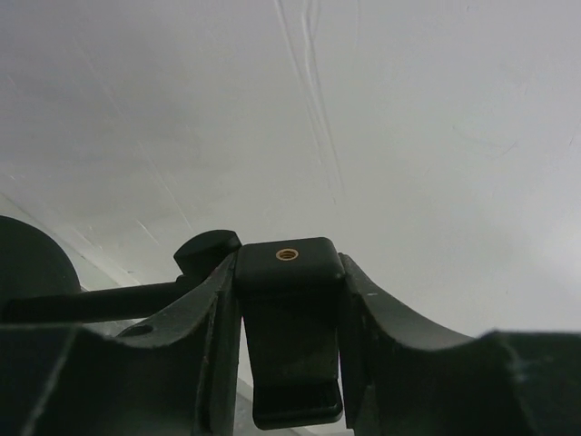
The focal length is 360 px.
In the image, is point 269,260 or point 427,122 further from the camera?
point 427,122

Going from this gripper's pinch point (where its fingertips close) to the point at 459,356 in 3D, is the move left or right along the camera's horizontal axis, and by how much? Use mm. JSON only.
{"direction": "right", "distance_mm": 21}

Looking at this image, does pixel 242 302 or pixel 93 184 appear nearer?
pixel 242 302

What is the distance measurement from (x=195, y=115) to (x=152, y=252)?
137mm

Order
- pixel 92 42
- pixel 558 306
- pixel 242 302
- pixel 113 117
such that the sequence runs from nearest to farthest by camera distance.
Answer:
pixel 242 302 → pixel 92 42 → pixel 113 117 → pixel 558 306

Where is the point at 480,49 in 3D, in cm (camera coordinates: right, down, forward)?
(9.1, -8.4, 17.4)

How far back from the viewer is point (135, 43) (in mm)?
165

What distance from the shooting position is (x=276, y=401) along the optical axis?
0.138 metres

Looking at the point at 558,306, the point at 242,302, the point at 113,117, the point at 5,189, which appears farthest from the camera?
the point at 558,306

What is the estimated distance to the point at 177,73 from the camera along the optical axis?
0.177m

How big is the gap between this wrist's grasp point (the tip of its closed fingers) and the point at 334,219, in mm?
122

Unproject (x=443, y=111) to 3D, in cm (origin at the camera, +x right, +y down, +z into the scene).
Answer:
(8.4, -6.1, 20.0)

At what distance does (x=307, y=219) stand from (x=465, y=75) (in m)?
0.136

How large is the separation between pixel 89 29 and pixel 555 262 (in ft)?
1.289

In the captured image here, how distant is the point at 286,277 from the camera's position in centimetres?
12.0

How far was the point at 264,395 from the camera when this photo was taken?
0.460 ft

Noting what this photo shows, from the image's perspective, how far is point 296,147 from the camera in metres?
0.214

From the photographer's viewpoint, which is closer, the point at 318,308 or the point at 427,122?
the point at 318,308

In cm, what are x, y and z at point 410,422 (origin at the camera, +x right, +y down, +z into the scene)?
(2.0, 3.5, 6.0)

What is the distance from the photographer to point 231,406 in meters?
0.108

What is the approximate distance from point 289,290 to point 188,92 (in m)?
0.124

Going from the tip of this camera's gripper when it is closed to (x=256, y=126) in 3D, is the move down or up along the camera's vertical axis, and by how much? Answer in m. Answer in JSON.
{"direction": "up", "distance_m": 0.071}

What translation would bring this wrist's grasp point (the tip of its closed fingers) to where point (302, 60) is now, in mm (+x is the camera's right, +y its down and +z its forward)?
(5, -97, 26)

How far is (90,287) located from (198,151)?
14.3cm

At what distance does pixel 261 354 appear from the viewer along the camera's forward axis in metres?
0.133

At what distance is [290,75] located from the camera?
0.181m

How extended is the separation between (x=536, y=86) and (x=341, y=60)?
109 mm
